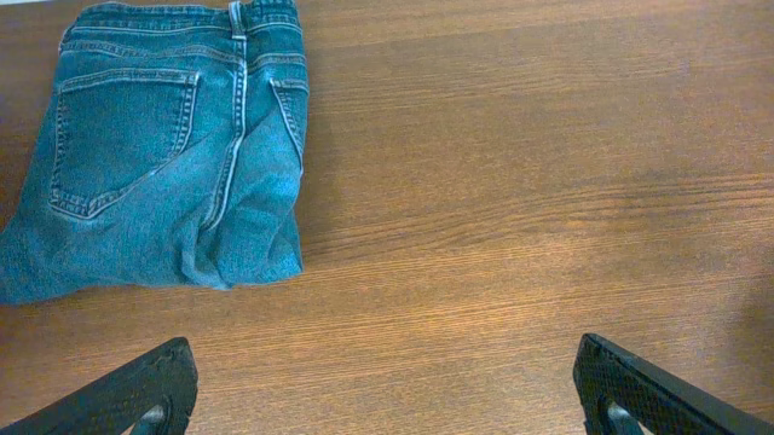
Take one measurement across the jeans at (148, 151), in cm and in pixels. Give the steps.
Actual size ≈ 26.0 cm
Endpoints: (34, 153), (302, 149)
Apparent size = sqrt((302 - 34)^2 + (153 - 149)^2) = 268 px
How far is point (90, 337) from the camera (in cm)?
33.9
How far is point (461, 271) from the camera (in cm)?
35.9
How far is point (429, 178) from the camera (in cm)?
39.9
